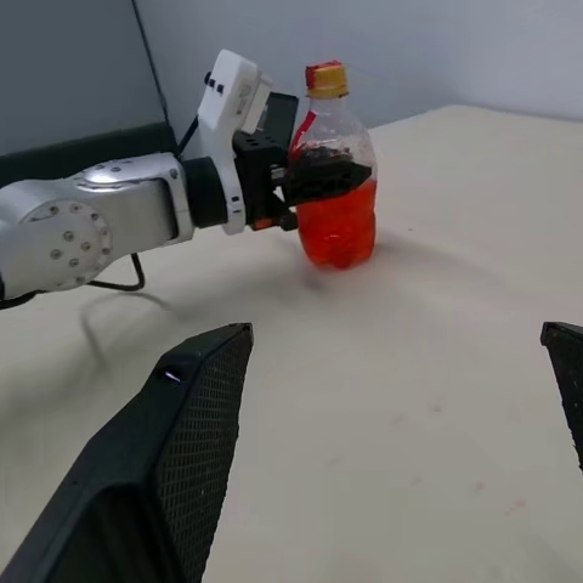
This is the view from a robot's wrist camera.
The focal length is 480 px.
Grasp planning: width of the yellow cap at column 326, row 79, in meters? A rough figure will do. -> 0.03 meters.
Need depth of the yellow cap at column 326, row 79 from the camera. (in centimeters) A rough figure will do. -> 35 centimeters.
